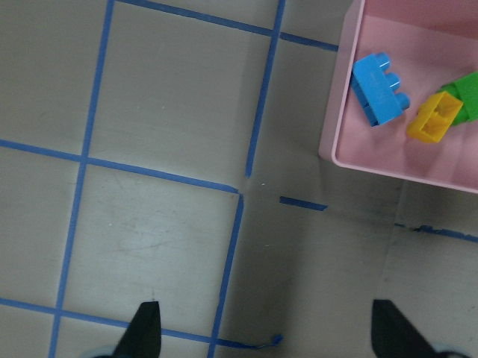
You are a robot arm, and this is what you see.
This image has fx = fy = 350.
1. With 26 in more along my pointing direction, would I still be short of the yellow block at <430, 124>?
no
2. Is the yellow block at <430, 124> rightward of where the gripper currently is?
yes
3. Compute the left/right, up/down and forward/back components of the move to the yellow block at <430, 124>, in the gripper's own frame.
9.8 in right, 3.9 in up, 13.3 in forward
